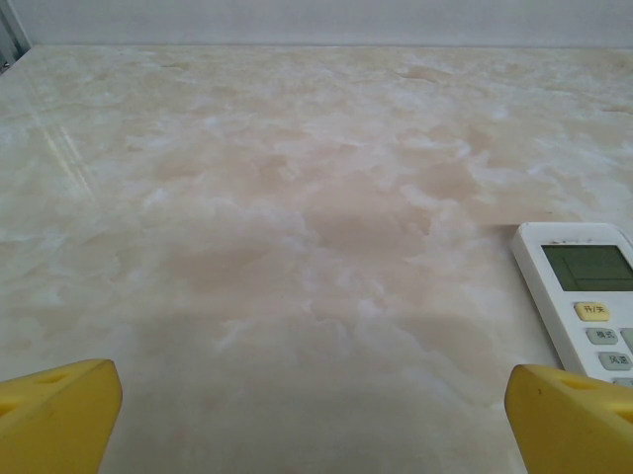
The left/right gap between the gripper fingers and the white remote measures 12.3 cm right.
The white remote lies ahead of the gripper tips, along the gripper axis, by 8.8 cm.
